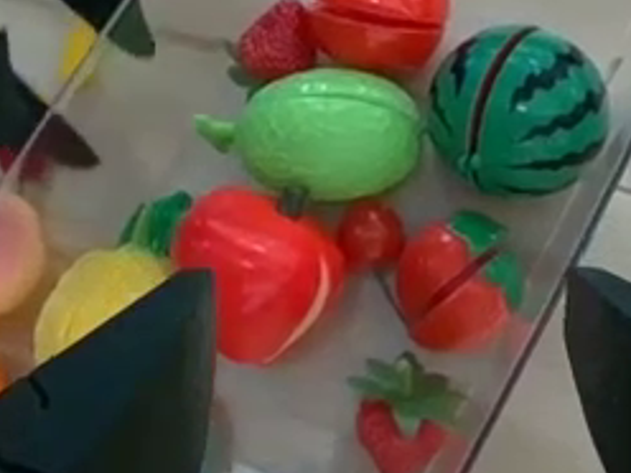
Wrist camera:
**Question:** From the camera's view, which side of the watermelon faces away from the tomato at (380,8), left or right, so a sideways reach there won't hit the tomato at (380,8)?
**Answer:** right

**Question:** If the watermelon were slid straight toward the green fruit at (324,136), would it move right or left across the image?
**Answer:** left

